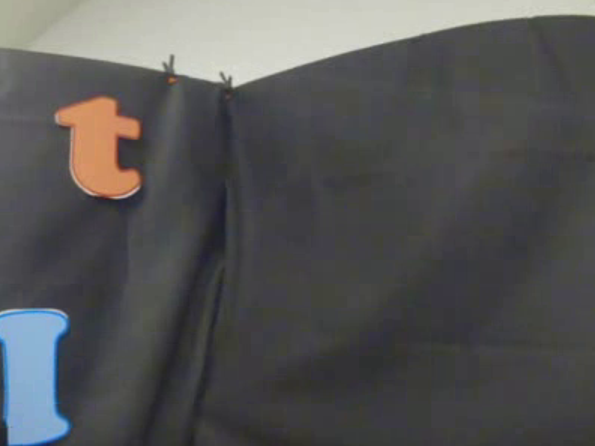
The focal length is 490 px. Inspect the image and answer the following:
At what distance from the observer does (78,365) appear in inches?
35.31

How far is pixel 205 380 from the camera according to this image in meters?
1.045

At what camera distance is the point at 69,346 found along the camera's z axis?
2.931 feet

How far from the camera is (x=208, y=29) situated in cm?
159.3

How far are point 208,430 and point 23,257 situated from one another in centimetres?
59.7

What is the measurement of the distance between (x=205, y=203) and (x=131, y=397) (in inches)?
20.60

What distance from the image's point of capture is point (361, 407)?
0.839 meters

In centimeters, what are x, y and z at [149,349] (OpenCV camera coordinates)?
(-30.6, 30.3, 96.6)

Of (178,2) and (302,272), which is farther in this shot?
(178,2)

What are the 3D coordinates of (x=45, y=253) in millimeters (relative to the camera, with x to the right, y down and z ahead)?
(-507, 61, 908)

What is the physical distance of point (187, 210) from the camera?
1.090m

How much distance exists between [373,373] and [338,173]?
43.3cm

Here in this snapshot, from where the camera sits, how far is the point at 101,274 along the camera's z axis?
965 mm

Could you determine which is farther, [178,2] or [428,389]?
[178,2]

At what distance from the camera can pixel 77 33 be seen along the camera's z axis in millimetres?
2211

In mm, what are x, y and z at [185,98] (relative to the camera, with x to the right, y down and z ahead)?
(-245, -357, 1183)

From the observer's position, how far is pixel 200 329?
1.064 meters

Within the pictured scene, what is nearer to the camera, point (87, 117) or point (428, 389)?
point (428, 389)

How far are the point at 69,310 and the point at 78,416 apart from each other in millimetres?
265

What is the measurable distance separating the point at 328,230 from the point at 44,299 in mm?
597

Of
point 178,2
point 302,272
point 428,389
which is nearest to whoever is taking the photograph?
point 428,389

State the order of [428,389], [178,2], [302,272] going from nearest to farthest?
[428,389], [302,272], [178,2]

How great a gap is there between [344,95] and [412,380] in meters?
0.639
